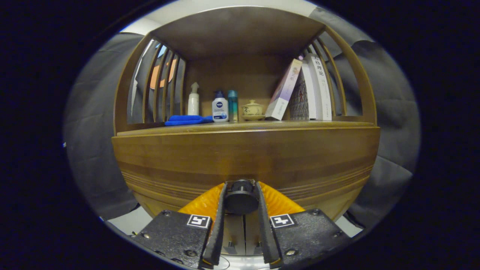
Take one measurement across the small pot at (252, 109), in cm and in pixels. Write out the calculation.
True size ~ 7.0 cm
Edge pixels: (242, 107), (262, 107)
Apparent size = 262 - 242 = 20 px
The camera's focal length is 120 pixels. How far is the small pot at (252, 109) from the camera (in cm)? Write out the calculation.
Distance = focal length * true size / apparent size = 120 * 7.0 / 20 = 42.0 cm
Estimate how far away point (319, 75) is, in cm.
27.0
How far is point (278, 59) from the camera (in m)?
0.444
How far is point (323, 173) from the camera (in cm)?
13.7
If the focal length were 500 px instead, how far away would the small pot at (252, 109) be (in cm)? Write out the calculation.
Distance = focal length * true size / apparent size = 500 * 7.0 / 20 = 175.0 cm
